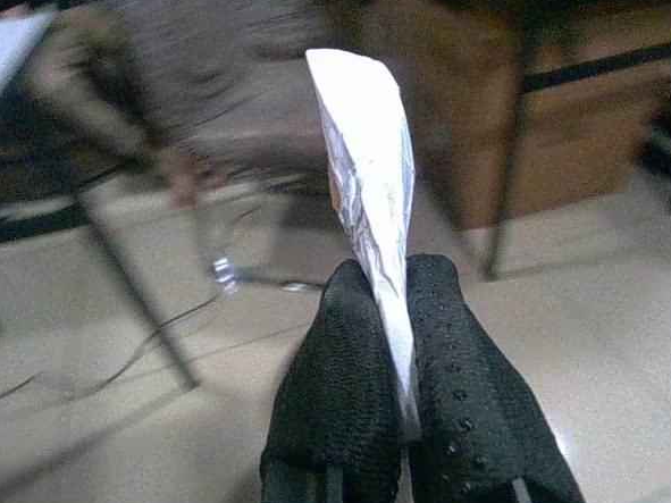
The estimated depth of the surface at (371,186) from the camera is 8.4 centimeters.
Weighing the surface at (453,286) against the surface at (192,116) for camera distance, the nearer is the surface at (453,286).
The depth of the surface at (258,316) minus the depth of the surface at (360,345) comes out to 95.3 centimeters.
By my estimate, the surface at (261,123) is 84.7 centimeters from the camera.
The direct distance between the surface at (258,316) and the surface at (360,345) works out to 97.7 centimeters.
From the lens, the surface at (625,328) is about 91.6 centimeters away.
